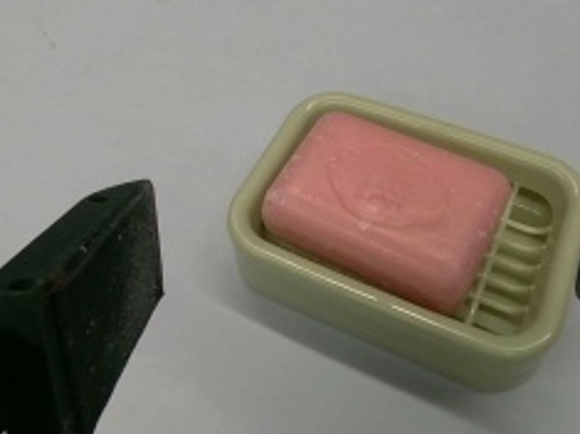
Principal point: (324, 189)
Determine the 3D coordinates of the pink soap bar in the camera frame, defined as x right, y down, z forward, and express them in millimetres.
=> 19, 5, 183
